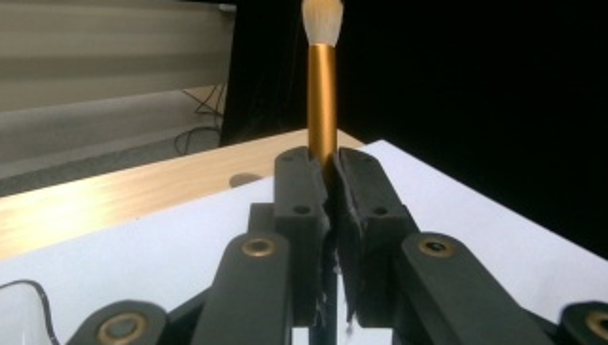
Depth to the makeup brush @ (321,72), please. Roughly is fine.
91mm

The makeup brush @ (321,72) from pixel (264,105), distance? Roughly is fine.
1463mm

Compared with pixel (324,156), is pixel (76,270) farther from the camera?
yes

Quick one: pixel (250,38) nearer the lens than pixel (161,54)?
yes

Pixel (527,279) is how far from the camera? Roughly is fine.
425mm

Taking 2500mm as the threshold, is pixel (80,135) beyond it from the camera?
no

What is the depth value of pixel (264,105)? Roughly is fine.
1527mm

